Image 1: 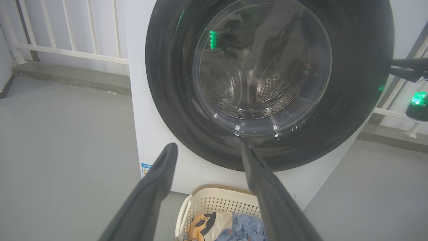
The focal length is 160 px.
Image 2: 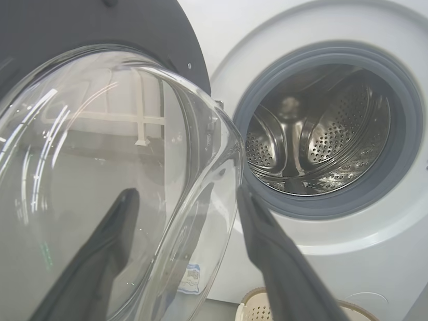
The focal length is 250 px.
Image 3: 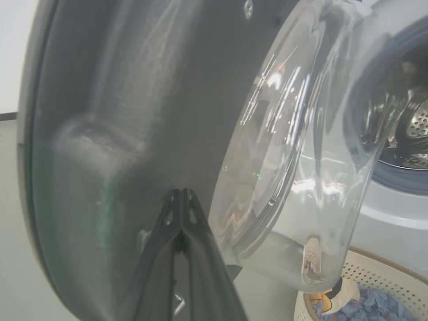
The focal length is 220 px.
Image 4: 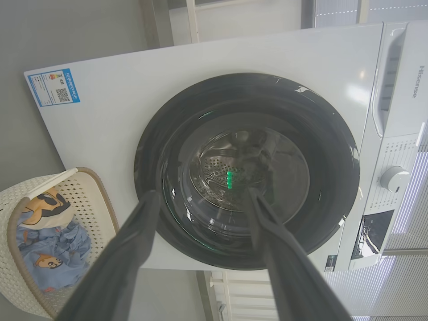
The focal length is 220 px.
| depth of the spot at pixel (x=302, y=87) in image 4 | 39 cm |
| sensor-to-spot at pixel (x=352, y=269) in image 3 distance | 56 cm |
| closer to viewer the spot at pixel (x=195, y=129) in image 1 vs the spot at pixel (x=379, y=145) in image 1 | the spot at pixel (x=195, y=129) in image 1 |
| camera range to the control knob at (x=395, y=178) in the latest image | 46 cm |
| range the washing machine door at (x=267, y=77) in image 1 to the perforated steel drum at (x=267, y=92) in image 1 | 4 cm |
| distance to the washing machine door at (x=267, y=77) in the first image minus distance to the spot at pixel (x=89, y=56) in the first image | -86 cm |
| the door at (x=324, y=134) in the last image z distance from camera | 42 cm |
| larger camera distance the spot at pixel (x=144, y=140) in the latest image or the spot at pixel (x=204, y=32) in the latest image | the spot at pixel (x=204, y=32) in the latest image |
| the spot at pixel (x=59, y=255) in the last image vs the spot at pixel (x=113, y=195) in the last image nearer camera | the spot at pixel (x=59, y=255) in the last image |
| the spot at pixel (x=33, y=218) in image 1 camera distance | 46 cm |
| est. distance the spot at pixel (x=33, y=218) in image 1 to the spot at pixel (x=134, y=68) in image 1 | 55 cm |
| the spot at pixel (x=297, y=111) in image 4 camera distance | 42 cm |
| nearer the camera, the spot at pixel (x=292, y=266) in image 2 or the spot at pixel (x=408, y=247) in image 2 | the spot at pixel (x=292, y=266) in image 2 |
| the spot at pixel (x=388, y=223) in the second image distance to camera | 53 cm |
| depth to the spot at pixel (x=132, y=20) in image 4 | 105 cm |
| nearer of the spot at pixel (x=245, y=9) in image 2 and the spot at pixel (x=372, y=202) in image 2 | the spot at pixel (x=245, y=9) in image 2 |
